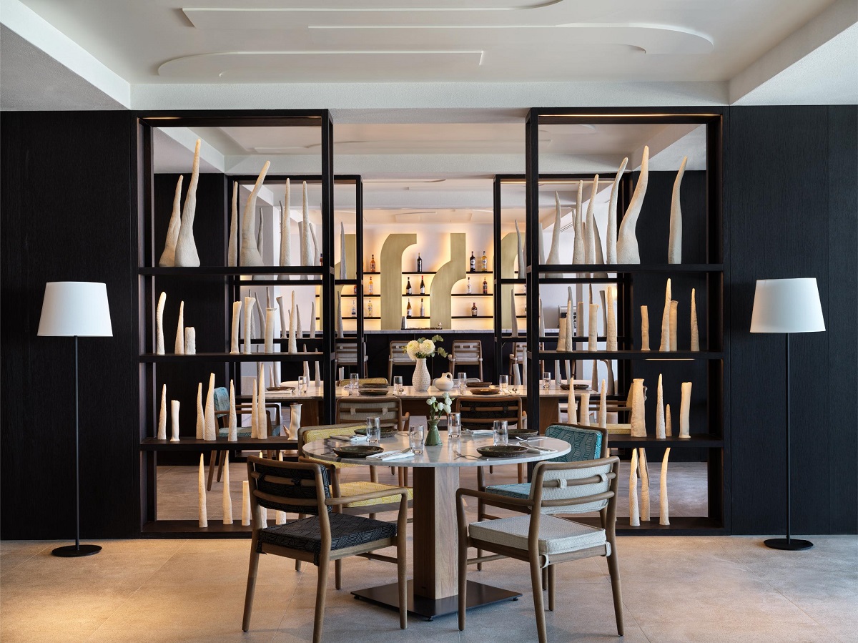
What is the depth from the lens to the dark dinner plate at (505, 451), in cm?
384.0
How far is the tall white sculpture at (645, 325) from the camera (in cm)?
600.8
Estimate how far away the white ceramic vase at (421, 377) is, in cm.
755.1
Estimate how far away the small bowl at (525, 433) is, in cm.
437.9
